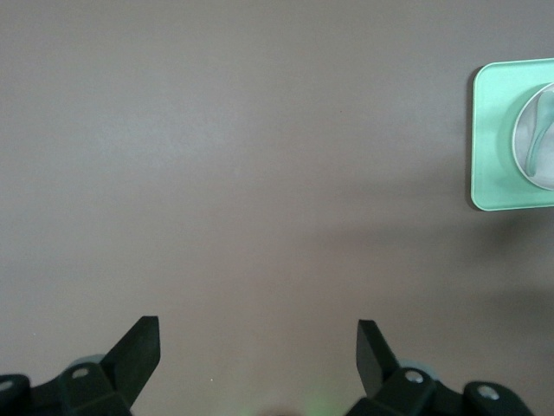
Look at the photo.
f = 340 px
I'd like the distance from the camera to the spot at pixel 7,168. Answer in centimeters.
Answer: 62
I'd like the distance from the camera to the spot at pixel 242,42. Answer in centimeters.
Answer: 59
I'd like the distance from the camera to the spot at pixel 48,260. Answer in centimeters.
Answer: 65
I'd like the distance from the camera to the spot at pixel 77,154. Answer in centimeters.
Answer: 62
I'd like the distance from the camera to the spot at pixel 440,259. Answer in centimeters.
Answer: 66
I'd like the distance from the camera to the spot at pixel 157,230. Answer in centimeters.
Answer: 64
